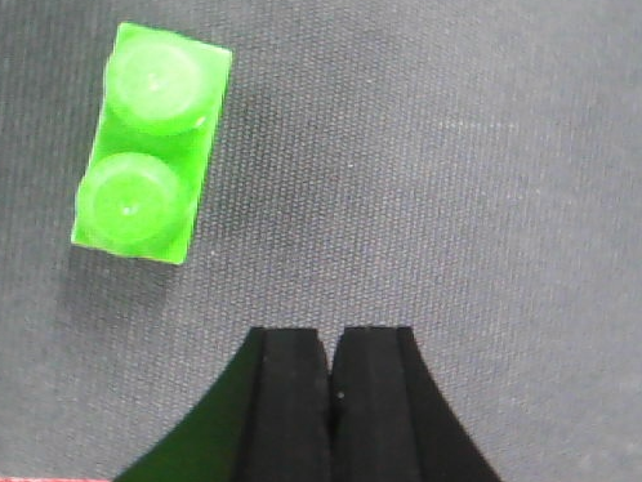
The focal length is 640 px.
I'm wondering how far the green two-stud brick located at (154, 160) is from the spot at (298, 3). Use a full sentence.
The distance from the spot at (298, 3) to the green two-stud brick located at (154, 160) is 0.085 m.
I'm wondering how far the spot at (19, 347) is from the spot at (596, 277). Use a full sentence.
The distance from the spot at (596, 277) to the spot at (19, 347) is 0.208 m.
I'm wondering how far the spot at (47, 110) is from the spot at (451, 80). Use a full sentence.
The distance from the spot at (451, 80) to the spot at (47, 110) is 0.141 m.
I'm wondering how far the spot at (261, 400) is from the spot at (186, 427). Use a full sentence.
The distance from the spot at (186, 427) to the spot at (261, 400) is 0.011 m.
